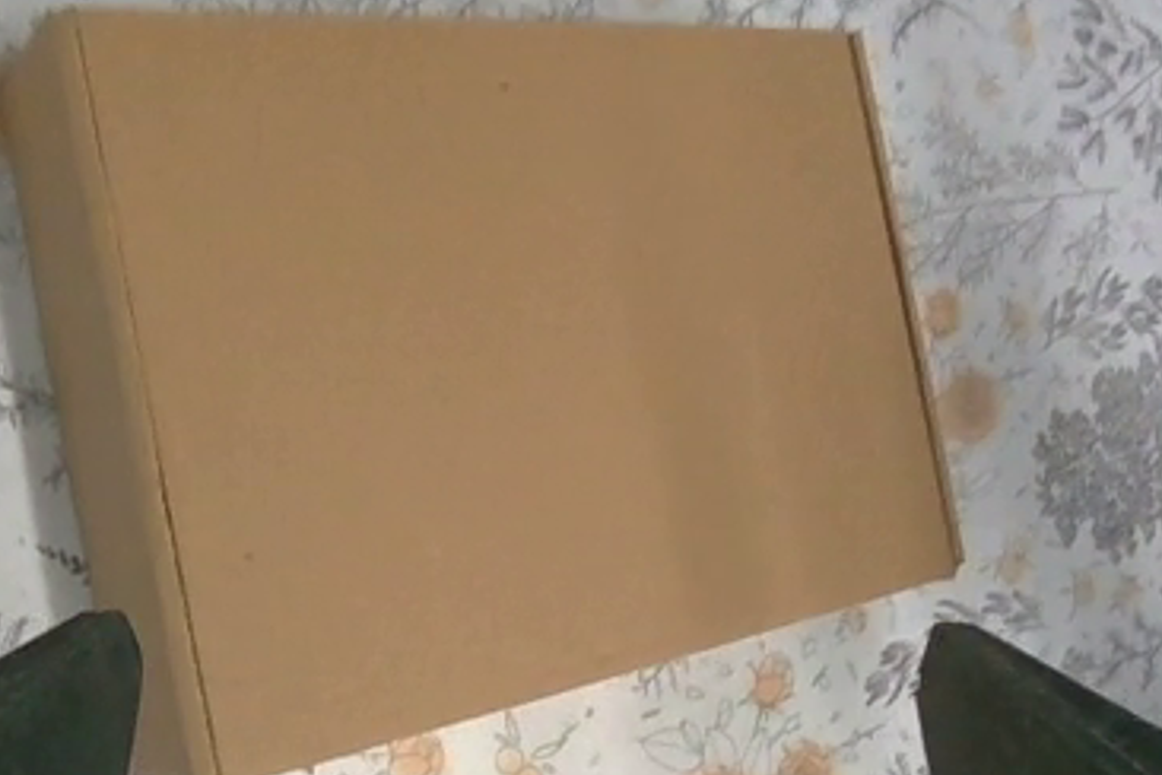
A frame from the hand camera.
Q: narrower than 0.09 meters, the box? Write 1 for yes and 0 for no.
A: 0
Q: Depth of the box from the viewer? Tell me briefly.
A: Somewhere near 0.355 meters.
